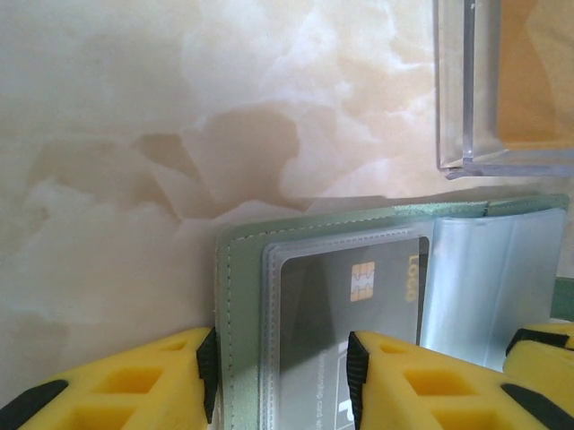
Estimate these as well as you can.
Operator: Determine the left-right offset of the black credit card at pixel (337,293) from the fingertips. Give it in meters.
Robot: It's 0.015 meters right.
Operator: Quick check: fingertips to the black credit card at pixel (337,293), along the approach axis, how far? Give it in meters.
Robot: Roughly 0.012 meters ahead of the tips.
